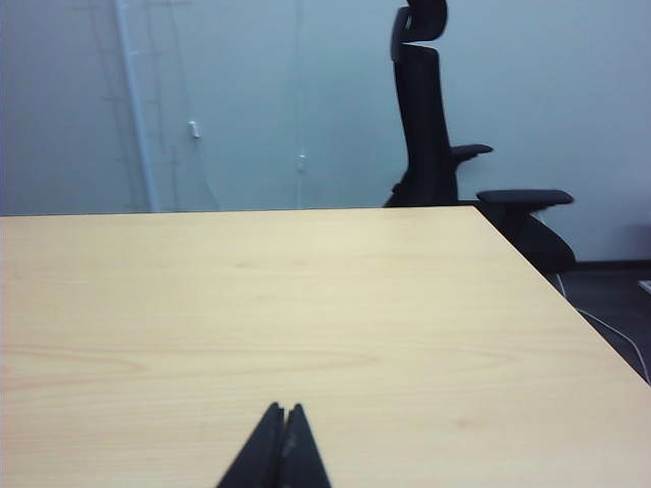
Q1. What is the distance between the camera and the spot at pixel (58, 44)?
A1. 1.75 metres.

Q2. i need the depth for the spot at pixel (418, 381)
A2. 0.38 metres.

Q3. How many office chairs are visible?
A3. One

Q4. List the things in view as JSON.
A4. ["light wood table", "black office chair", "dark gripper tips", "pale wall", "vertical pipe", "white cable", "dark floor"]

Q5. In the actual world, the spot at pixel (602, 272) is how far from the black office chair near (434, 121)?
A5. 1.56 metres.

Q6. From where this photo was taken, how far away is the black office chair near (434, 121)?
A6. 1.31 metres.

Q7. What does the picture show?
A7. A bare, light wood-grain table with the dark tips of a gripper at the bottom edge, and a black office chair in front of a pale wall behind it.

